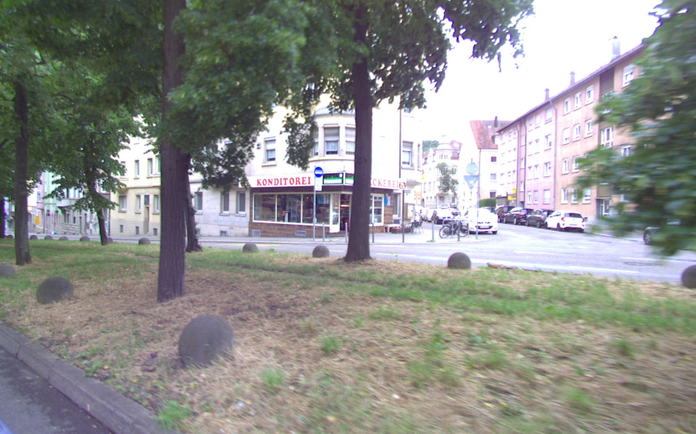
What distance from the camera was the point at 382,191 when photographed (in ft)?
84.5

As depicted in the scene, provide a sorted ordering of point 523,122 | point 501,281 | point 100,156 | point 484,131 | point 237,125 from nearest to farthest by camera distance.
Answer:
point 237,125
point 501,281
point 100,156
point 523,122
point 484,131

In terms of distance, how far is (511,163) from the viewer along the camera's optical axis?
55.6 meters

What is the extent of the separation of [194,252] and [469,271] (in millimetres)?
9126

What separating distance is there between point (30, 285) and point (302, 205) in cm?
1775

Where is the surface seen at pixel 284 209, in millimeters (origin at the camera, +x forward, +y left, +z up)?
(30375, 4647, 545)

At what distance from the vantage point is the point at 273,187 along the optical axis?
25021 mm

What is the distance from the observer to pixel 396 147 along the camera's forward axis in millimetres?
27218

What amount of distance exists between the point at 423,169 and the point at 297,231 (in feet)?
39.4

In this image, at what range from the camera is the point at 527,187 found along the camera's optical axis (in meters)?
50.4

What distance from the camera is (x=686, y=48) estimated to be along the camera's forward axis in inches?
111

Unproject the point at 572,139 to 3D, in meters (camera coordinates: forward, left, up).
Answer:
(39.44, -20.32, 6.86)

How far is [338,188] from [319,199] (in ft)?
5.17

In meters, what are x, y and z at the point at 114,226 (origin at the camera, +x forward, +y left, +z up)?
(42.42, 24.47, -0.97)

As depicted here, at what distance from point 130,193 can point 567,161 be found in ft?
138

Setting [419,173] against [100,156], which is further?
[419,173]

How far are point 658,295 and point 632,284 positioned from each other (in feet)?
3.55

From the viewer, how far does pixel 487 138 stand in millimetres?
71265

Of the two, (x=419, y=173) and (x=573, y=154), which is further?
(x=573, y=154)

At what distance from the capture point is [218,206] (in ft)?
99.1

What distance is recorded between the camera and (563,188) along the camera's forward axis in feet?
136

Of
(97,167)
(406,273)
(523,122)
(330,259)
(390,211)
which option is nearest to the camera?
(406,273)

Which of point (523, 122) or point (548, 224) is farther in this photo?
point (523, 122)
